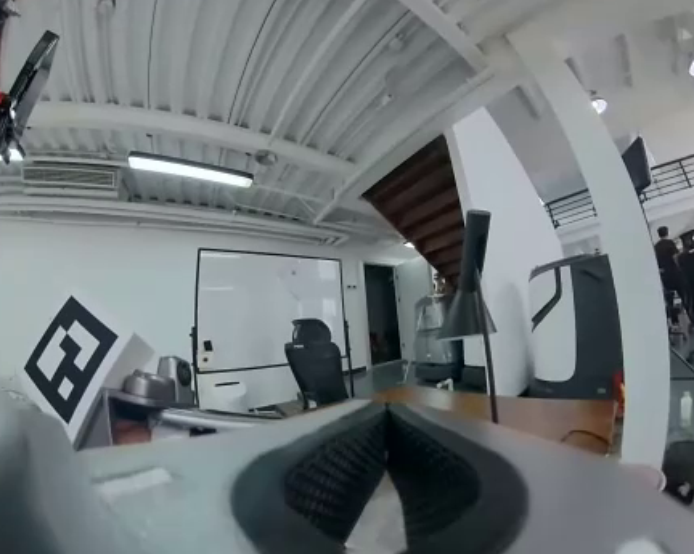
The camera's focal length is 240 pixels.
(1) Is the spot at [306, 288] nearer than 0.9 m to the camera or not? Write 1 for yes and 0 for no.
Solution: 0
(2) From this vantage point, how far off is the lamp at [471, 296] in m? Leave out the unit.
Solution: 0.4
